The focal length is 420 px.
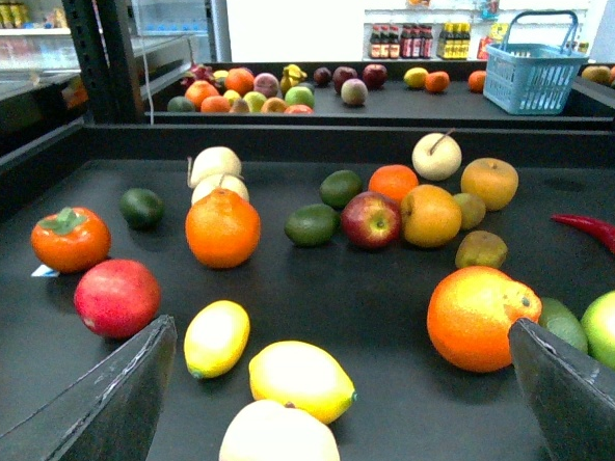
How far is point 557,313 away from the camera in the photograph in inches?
15.67

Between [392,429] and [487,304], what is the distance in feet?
0.449

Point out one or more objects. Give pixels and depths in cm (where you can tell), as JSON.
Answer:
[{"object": "fatter lemon", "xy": [299, 380], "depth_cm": 33.5}, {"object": "blue basket", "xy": [533, 74]}, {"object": "black shelf tray", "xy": [390, 287], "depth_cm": 52.9}, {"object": "persimmon", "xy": [71, 239], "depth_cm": 52.3}, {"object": "pale round fruit", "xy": [278, 444]}, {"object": "red apple", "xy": [118, 297], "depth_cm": 41.4}]

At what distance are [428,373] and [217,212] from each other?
0.314m

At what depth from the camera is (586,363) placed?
0.079 metres

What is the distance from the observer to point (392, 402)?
0.374 meters

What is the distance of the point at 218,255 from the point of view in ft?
1.764

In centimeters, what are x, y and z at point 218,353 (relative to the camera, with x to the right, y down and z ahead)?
(-8.2, 11.4, 38.1)

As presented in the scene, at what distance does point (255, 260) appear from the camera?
0.586 meters

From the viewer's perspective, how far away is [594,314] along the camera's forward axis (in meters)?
0.391

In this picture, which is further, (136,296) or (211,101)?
(211,101)

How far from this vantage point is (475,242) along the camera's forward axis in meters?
0.544

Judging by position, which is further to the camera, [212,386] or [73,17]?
[73,17]

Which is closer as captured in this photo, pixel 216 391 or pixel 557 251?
pixel 216 391

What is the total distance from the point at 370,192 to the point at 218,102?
0.710m

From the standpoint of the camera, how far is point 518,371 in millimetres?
97

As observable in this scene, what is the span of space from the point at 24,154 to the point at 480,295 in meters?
0.798

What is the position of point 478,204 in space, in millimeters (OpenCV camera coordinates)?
(262, -40, 633)
